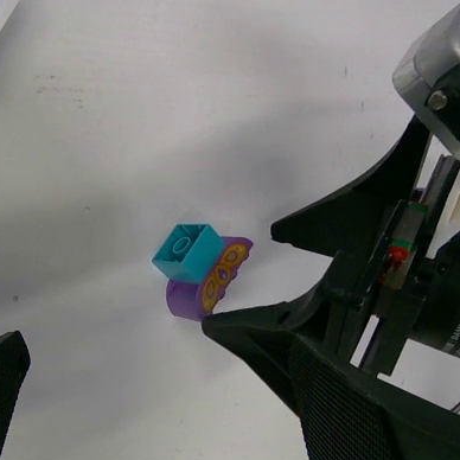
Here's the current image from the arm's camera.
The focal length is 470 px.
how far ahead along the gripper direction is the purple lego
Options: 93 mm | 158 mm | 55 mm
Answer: 93 mm
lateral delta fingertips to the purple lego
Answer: 16 mm right.
